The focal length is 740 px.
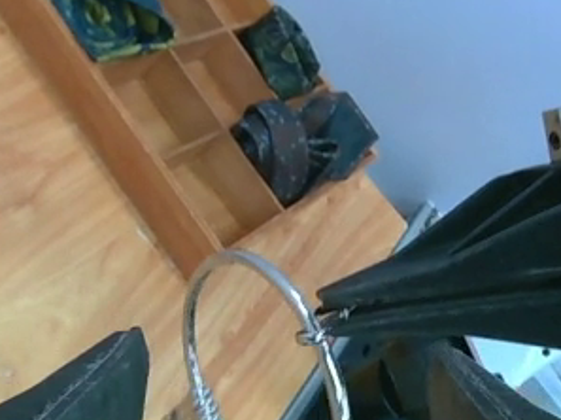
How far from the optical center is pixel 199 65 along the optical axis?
2.303 feet

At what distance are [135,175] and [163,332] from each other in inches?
4.78

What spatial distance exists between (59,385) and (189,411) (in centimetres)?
43.4

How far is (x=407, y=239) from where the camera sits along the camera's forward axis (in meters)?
0.800

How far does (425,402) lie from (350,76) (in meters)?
0.424

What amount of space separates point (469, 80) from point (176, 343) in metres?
0.423

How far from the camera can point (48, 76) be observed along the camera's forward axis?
22.88 inches

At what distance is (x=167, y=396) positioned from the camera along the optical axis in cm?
51.8

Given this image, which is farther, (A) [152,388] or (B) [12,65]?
(B) [12,65]

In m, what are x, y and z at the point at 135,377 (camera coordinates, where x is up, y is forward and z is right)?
(-0.031, 0.134, -0.027)

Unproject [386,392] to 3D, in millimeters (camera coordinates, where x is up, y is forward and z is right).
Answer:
(-141, 561, 82)

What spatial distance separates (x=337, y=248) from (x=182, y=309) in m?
0.207

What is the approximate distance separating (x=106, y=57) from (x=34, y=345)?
0.220 metres

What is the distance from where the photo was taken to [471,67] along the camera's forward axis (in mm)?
764

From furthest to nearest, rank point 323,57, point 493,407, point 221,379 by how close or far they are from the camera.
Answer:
point 323,57 > point 221,379 > point 493,407

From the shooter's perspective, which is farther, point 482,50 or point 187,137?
point 482,50

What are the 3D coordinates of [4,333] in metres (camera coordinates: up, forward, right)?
(-0.079, 0.465, -0.175)

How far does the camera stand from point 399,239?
2.599 ft

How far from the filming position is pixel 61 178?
0.550 m

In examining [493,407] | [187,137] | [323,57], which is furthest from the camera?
[323,57]

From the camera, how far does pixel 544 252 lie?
0.608ft

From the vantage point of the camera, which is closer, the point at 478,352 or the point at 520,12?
the point at 478,352

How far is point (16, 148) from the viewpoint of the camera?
1.763ft
